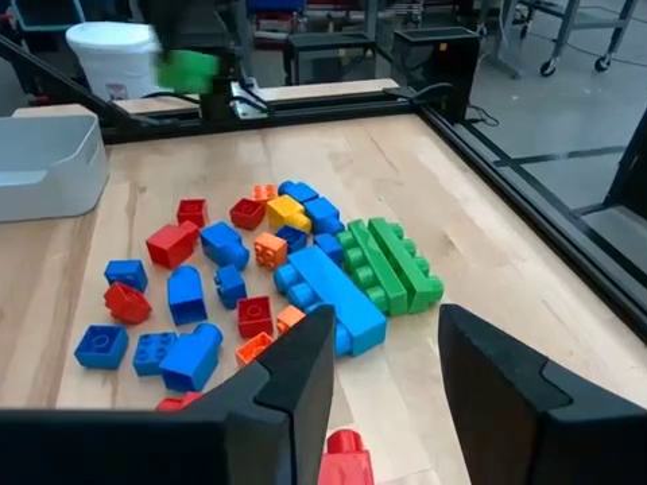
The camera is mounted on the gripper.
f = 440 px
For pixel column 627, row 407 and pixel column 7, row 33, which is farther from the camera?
pixel column 7, row 33
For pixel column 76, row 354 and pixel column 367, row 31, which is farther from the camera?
pixel column 367, row 31
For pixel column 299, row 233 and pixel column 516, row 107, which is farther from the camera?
pixel column 516, row 107
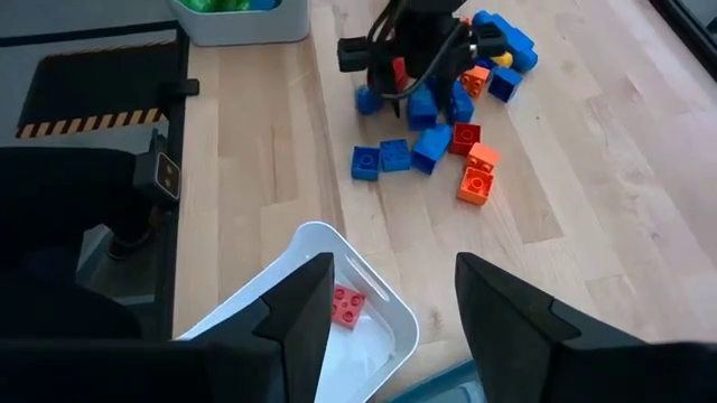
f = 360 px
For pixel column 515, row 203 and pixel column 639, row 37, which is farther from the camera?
pixel column 639, row 37
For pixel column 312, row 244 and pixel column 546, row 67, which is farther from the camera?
pixel column 546, row 67
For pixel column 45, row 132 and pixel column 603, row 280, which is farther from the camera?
pixel column 45, row 132
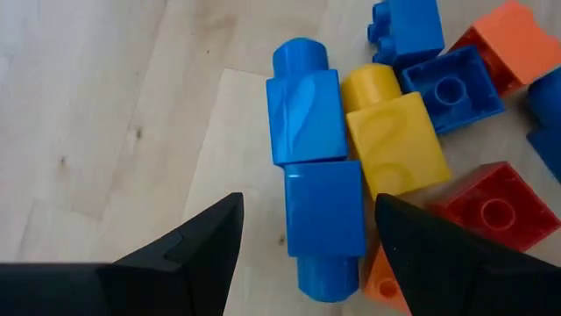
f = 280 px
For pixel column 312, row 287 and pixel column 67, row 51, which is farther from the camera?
pixel column 67, row 51
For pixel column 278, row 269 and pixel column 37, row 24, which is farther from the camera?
pixel column 37, row 24
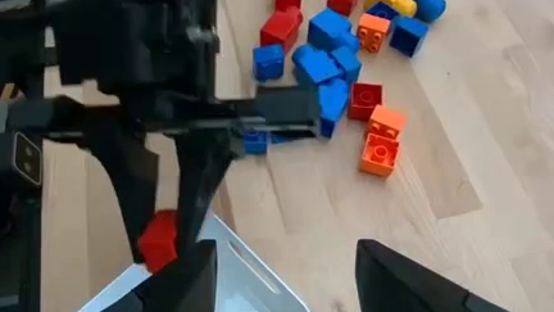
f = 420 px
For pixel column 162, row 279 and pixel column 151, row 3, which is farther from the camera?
pixel column 151, row 3
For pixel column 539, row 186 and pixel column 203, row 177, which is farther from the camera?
pixel column 539, row 186
